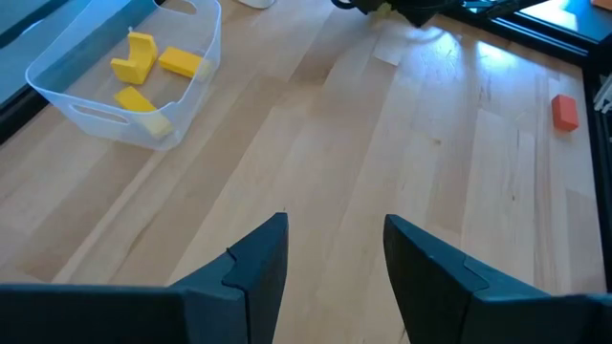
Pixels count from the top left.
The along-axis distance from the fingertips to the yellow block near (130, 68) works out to 0.304 meters.
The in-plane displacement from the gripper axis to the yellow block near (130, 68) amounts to 0.231 meters to the left and 0.050 meters up.
